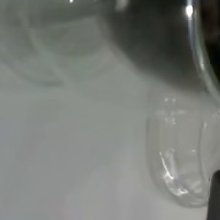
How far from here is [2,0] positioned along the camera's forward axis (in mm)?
188

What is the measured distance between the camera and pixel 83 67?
0.225 meters

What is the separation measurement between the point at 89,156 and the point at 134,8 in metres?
0.104

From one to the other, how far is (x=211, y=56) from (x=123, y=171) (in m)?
0.113

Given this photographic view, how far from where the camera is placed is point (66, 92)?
221 mm

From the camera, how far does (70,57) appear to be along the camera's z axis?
0.714 feet

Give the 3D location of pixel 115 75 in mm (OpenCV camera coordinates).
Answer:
(2, -15, 241)

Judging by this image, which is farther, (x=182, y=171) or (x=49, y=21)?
(x=182, y=171)

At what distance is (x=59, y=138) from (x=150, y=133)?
2.31 inches

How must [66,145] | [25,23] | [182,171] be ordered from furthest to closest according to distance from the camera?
[182,171] > [66,145] > [25,23]

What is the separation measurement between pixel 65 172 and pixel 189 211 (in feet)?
0.334

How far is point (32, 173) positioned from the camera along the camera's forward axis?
21.5cm

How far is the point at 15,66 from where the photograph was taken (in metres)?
0.199

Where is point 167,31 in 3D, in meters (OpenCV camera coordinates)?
(0.014, -0.020, 0.141)

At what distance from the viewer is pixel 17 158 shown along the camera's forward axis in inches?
8.18

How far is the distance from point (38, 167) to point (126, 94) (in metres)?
0.056

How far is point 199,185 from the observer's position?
30.8 centimetres

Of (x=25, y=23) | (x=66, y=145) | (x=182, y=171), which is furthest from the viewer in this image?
(x=182, y=171)

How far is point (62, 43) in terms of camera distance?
212 mm

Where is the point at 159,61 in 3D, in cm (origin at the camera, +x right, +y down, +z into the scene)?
(1.3, -1.3, 15.4)

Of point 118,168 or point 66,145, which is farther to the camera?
point 118,168

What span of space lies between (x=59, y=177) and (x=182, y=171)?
87 millimetres

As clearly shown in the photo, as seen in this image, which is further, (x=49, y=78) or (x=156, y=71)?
(x=49, y=78)
